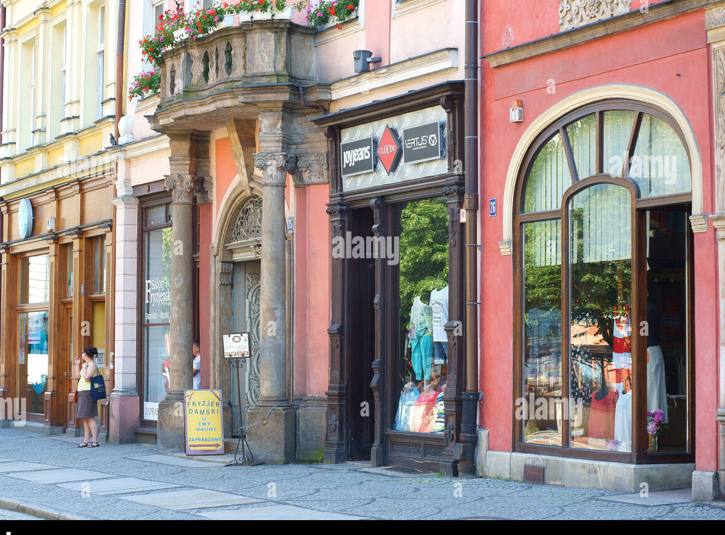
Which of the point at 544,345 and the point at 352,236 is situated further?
the point at 352,236

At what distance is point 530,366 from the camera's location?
12.2 meters

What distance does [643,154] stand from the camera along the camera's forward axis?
1100cm

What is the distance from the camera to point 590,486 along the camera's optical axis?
36.5ft

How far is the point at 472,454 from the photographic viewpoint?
41.4 ft

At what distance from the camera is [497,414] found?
40.8 ft

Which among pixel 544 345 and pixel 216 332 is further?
pixel 216 332

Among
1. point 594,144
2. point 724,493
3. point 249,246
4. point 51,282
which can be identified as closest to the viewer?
point 724,493

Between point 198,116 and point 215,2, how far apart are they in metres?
1.70

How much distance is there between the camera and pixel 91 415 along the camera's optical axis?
19.2 meters

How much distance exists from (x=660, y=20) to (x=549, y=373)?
12.9ft

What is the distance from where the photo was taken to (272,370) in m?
15.4

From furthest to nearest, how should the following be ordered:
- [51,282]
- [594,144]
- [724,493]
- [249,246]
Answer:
[51,282]
[249,246]
[594,144]
[724,493]

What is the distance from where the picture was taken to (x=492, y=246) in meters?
12.7

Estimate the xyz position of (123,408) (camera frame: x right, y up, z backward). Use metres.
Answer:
(-4.32, -2.55, -19.87)

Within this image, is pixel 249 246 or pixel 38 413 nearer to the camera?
pixel 249 246

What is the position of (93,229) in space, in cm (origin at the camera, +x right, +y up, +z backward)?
(-527, 74, -2154)

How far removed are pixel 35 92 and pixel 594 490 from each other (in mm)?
18581

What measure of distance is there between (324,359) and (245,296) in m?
2.99

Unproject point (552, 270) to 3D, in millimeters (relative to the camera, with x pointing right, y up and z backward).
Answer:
(2093, -38, -12072)

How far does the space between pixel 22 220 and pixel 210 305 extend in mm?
8468

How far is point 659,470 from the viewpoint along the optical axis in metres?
10.8

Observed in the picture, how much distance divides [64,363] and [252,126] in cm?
878
